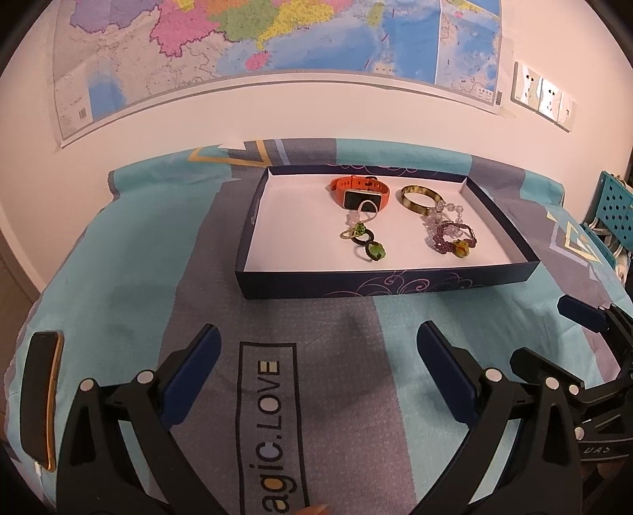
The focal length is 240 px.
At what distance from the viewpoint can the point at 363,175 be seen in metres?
0.309

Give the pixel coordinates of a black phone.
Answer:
(41,396)

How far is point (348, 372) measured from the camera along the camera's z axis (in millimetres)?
146

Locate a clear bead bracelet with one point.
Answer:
(449, 208)

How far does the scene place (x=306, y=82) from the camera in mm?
294

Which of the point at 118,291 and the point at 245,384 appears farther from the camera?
the point at 118,291

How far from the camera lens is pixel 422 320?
17.4 cm

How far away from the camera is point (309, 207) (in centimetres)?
27.6

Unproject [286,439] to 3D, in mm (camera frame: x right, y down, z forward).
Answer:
(-18, 108, 112)

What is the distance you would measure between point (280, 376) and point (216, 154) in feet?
1.113

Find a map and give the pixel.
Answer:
[277, 40]

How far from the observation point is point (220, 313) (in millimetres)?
175

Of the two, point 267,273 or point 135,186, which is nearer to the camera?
point 267,273

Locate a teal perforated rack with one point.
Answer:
(617, 206)

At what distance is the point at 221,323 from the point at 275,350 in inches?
1.86

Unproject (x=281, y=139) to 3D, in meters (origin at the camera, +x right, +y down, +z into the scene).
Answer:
(-0.056, -0.180, 0.344)

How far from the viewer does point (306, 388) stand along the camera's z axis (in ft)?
0.453

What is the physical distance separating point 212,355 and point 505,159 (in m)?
0.569

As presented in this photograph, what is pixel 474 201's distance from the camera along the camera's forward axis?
0.295 m

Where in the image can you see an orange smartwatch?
(359,193)

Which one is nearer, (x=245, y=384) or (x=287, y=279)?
(x=245, y=384)

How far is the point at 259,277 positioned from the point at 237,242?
3.19 inches

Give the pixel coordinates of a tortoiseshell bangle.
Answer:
(420, 196)
